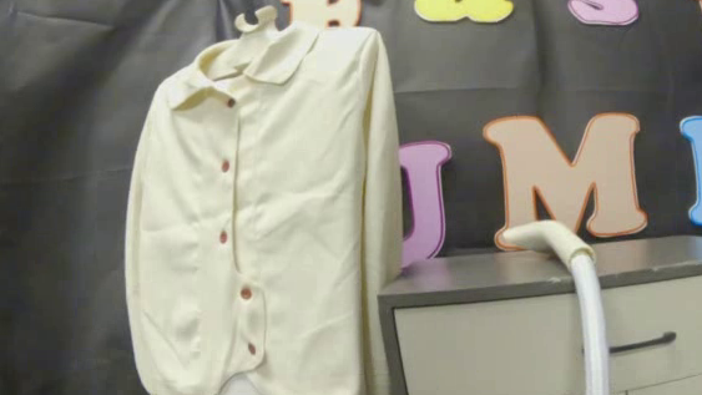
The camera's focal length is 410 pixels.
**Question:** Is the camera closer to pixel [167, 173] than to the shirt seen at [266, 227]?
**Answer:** No.

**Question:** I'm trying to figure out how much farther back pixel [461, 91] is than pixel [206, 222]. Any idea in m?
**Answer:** Roughly 0.307 m.

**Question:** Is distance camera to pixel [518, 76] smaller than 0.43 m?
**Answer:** No.

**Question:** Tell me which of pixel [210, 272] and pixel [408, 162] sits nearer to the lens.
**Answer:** Pixel [210, 272].

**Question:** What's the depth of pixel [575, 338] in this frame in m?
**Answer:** Roughly 0.345 m.

